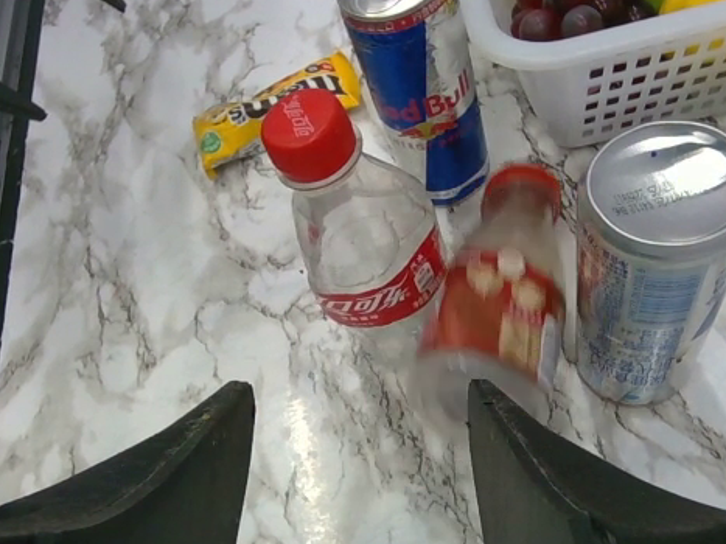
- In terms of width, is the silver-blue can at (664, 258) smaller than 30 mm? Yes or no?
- No
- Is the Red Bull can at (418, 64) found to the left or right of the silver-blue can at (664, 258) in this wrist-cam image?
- Left
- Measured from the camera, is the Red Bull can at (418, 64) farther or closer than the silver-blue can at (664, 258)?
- Farther
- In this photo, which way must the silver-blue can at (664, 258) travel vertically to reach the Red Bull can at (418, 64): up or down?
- Up
